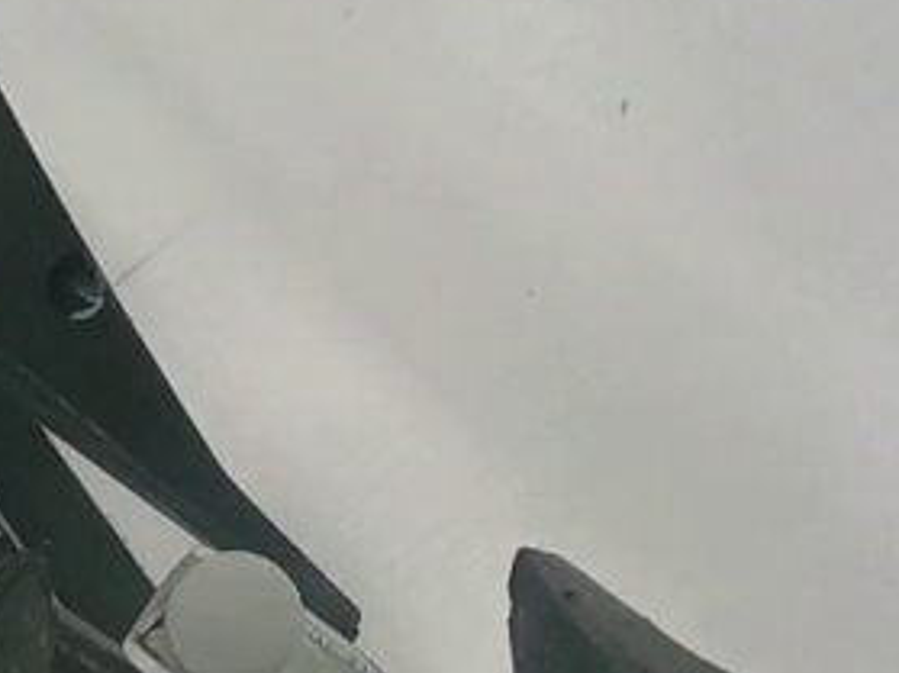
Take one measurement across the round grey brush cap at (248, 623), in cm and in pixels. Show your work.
True span ≈ 1.9 cm
Endpoints: (165, 623), (301, 623)
Apparent span = 301 - 165 = 136 px
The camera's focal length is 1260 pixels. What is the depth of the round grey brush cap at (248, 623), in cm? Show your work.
Distance from the camera = focal length × true span / apparent span = 1260 × 1.9 / 136 = 17.6 cm
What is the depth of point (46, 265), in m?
0.150
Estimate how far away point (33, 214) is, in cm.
14.5
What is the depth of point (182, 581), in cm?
17.9
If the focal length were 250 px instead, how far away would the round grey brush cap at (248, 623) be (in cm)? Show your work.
Distance from the camera = focal length × true span / apparent span = 250 × 1.9 / 136 = 3.5 cm
